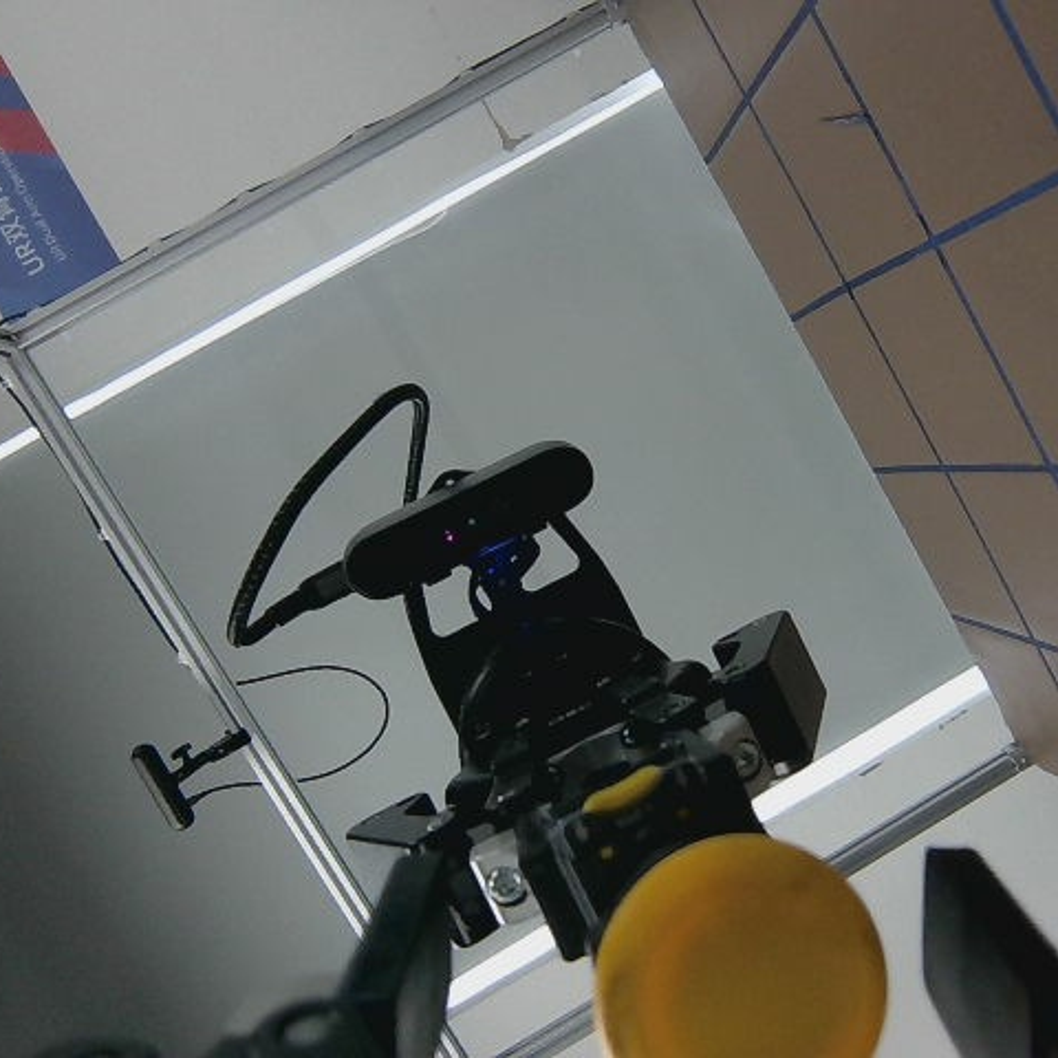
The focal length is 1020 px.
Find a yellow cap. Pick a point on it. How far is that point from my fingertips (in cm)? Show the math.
Where the fingertips would meet: at (682, 900), depth ≈ 16.0 cm
Yellow cap: at (741, 953), depth ≈ 12.4 cm
Ahead = object depth - fingertip depth = 12.4 - 16.0 = -3.6 cm
Right of the fingertips ≈ 0.4 cm
Down from the fingertips ≈ -0.7 cm
Distance = sqrt(ahead^2 + right^2 + down^2) = sqrt((-3.6)^2 + 0.4^2 + (-0.7)^2) = 3.7 cm
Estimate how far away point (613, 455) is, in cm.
237.3
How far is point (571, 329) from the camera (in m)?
2.352
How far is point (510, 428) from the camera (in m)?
2.355
